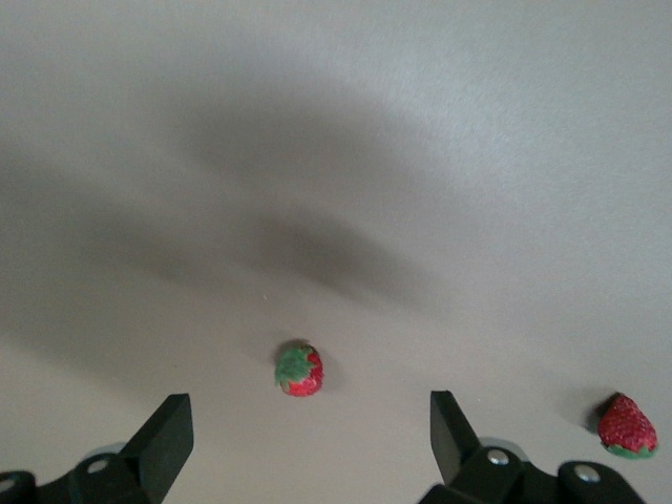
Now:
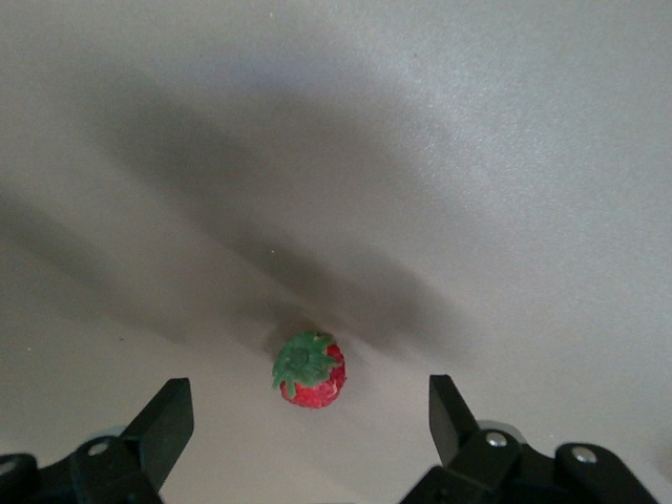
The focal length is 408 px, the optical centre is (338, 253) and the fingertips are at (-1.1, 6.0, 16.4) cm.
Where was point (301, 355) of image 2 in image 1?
[291, 362]
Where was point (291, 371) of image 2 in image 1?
[285, 373]
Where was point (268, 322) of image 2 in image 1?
[269, 344]
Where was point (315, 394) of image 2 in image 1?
[302, 386]
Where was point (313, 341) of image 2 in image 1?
[298, 352]
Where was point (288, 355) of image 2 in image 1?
[282, 363]
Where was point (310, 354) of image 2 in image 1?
[296, 361]
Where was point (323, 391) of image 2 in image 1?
[307, 384]
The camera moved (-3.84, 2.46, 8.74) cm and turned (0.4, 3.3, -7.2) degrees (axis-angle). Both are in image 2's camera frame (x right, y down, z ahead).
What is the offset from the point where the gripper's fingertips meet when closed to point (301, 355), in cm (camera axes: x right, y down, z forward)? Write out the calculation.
Match in image 1: (291, 362)
Lens distortion: small
Corrected for the turn = (291, 362) rotated by (-0.4, -3.3, 7.2) degrees = (253, 358)
Parallax in x = 253 - 301 = -48 px
Pixels from centre = 253 - 338 = -85 px
Depth = (focal length · move right - pixels from centre · move ahead) / parallax = (408 · (-3.84) - (-85) · 8.74) / (-48) = (-1566.72 - (-742.9)) / (-48) = -823.82 / (-48) = 17.2 cm
Right of the camera = (x - centre x) · depth / focal length = (301 - 338) · 17.2 / 408 = -1.6 cm
Down from the camera = (y - centre y) · depth / focal length = (355 - 253) · 17.2 / 408 = 4.3 cm
Offset = (right, down, depth) - fingertips = (-1.6, 4.3, 17.2) - (-1.1, 6.0, 16.4) = (-0.5, -1.7, 0.8) cm
Between the fingers? maybe
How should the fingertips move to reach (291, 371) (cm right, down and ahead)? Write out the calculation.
Match in image 1: (285, 373)
Lens distortion: small
Corrected for the turn = (285, 373) rotated by (-0.4, -3.3, 7.2) degrees = (246, 368)
Parallax in x = 246 - 291 = -45 px
Pixels from centre = 246 - 338 = -92 px
Depth = (focal length · move right - pixels from centre · move ahead) / parallax = (408 · (-3.84) - (-92) · 8.74) / (-45) = (-1566.72 - (-804.08)) / (-45) = -762.64 / (-45) = 16.9 cm
Right of the camera = (x - centre x) · depth / focal length = (291 - 338) · 16.9 / 408 = -1.9 cm
Down from the camera = (y - centre y) · depth / focal length = (371 - 253) · 16.9 / 408 = 4.9 cm
Offset = (right, down, depth) - fingertips = (-1.9, 4.9, 16.9) - (-1.1, 6.0, 16.4) = (-0.8, -1.1, 0.5) cm
Between the fingers? maybe
